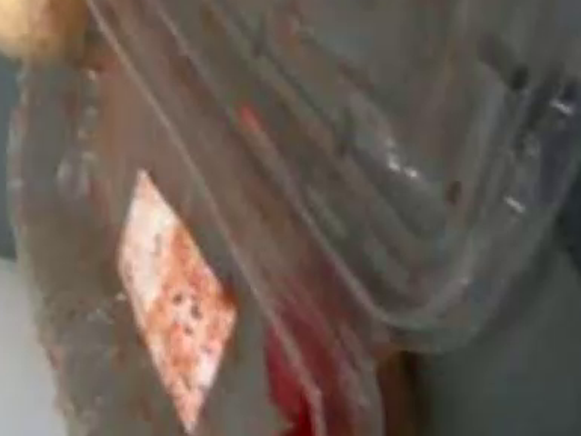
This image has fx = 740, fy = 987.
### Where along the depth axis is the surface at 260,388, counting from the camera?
Roughly 199 millimeters.

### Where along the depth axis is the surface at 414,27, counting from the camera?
Roughly 152 millimeters.

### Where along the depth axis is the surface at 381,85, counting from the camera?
Roughly 161 millimeters.

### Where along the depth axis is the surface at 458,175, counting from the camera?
Roughly 145 millimeters.

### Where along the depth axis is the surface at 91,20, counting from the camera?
Roughly 290 millimeters.

